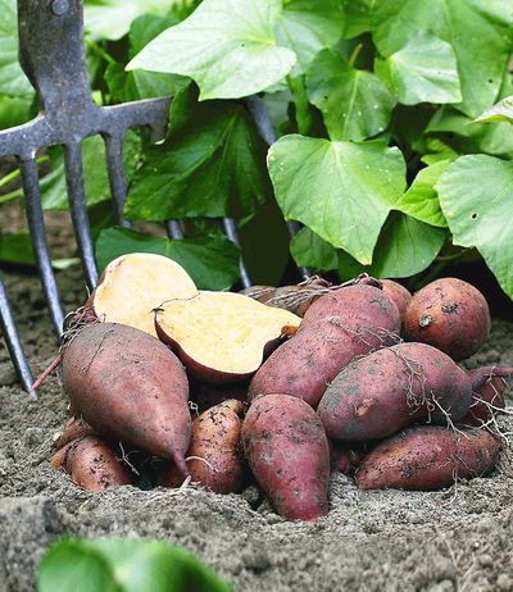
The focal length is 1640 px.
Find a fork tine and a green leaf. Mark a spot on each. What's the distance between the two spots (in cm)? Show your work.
Fork tine: at (40, 240), depth ≈ 150.2 cm
Green leaf: at (201, 165), depth ≈ 153.7 cm
Difference across the image ≈ 16.3 cm
Depth difference = 153.7 - 150.2 = 3.5 cm
Straight-line distance = √(difference across the image² + depth difference²) = √(16.3² + 3.5²) = 16.7 cm
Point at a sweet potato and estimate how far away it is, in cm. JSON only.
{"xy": [394, 392], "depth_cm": 120.3}
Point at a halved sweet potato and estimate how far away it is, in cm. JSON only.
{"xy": [222, 333], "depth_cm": 129.8}
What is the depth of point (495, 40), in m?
1.55
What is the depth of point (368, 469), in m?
1.21
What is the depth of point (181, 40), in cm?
146.2
